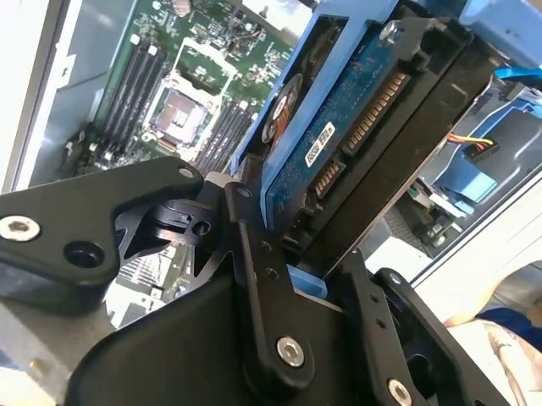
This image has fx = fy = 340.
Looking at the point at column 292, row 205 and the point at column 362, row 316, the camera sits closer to the point at column 362, row 316.
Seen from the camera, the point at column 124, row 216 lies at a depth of 3.6 inches.
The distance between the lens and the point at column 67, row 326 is 2.5 inches.
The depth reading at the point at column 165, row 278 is 16.8 inches.
